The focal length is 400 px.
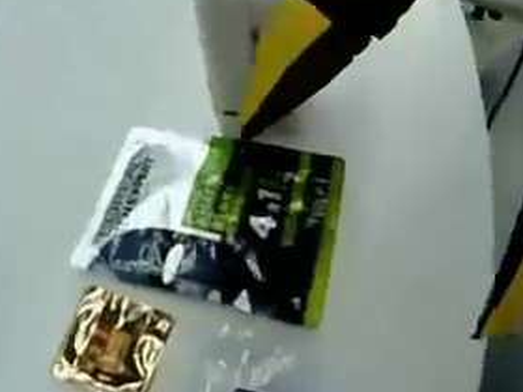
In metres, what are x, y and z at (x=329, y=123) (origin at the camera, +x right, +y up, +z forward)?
(0.052, 0.054, 0.291)

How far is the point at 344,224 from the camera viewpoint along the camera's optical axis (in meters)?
0.247

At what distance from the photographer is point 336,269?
0.763ft

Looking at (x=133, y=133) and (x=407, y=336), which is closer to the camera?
(x=407, y=336)

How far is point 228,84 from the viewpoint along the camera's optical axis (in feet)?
0.768

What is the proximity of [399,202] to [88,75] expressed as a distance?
28.8 cm

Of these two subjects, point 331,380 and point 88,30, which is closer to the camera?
point 331,380

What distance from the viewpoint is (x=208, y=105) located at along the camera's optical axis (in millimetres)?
303

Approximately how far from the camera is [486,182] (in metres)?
0.264

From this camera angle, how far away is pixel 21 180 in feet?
0.903

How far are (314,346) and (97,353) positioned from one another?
0.128 metres

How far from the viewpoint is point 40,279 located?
0.760 feet

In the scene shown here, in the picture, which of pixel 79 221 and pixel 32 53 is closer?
pixel 79 221

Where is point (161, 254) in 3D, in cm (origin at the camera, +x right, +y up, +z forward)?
(-6.2, -3.6, 23.7)

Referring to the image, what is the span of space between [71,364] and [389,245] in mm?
210

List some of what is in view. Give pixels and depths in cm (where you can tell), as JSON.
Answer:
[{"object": "green-and-silver sachet", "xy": [215, 228], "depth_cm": 24.6}, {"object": "gold sachet", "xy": [116, 346], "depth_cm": 20.9}, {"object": "small clear packet", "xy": [249, 389]}]

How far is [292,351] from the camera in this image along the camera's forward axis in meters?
0.208
